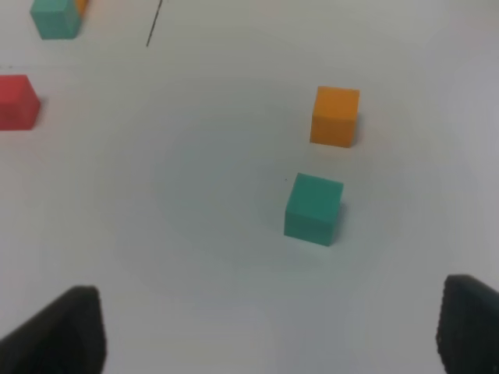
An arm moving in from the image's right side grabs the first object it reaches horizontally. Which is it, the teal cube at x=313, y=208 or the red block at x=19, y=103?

the teal cube

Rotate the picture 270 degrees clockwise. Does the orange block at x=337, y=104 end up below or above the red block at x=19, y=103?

above

